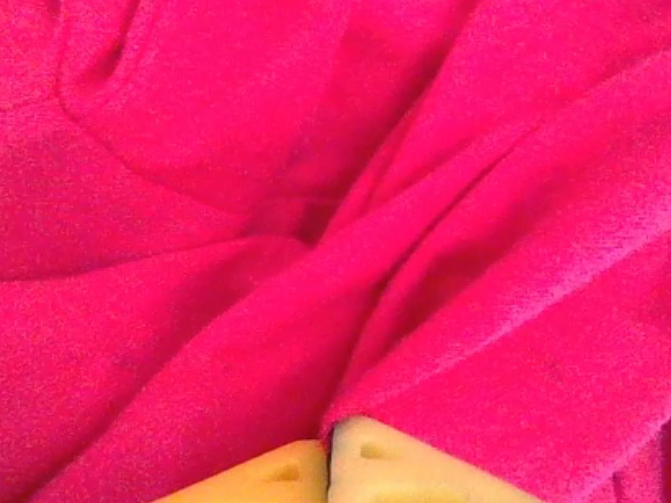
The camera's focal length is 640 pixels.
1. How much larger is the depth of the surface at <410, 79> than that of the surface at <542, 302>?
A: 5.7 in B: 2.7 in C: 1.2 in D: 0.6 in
C
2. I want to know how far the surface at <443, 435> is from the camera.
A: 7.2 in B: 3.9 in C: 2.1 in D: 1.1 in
B
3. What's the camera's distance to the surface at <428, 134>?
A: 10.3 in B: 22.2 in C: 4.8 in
C
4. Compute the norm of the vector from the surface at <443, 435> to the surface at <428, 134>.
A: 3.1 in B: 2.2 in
B
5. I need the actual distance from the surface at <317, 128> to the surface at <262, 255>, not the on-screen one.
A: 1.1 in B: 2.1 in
A
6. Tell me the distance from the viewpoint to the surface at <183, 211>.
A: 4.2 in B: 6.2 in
A
